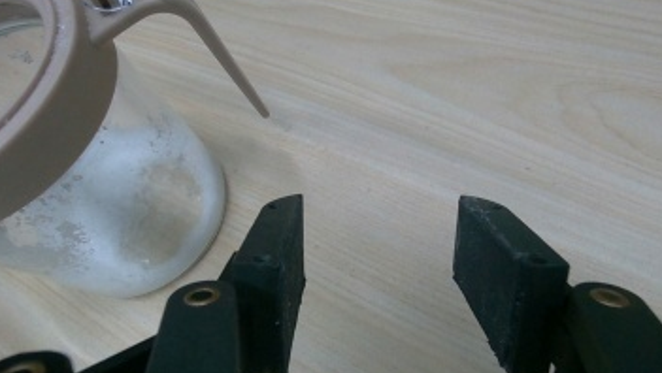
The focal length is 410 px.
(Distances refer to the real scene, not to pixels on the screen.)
[request] I want to know how far the spot at [310, 302] is from the spot at [310, 144].
[reply] The spot at [310, 144] lies at a distance from the spot at [310, 302] of about 2.8 inches.
[request] Between the spot at [466, 100] and the spot at [40, 215], which is at greater depth?
[reply] When the spot at [466, 100] and the spot at [40, 215] are compared by camera distance, the farther is the spot at [466, 100].
[request] Estimate the distance that separates the spot at [466, 100] and the spot at [432, 93].
[reply] The estimated distance from the spot at [432, 93] to the spot at [466, 100] is 0.6 inches.
